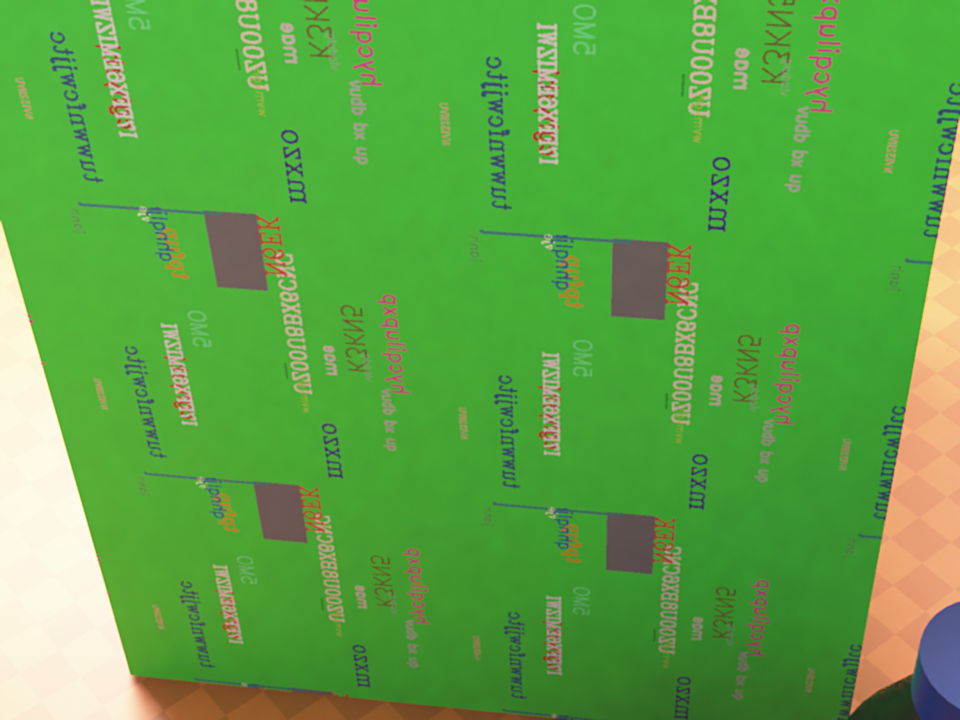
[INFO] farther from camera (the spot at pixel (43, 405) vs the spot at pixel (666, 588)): the spot at pixel (43, 405)
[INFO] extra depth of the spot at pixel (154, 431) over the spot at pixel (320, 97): 3.3 in
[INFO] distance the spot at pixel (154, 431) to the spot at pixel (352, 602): 3.1 in
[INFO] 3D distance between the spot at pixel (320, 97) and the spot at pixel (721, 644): 7.8 in
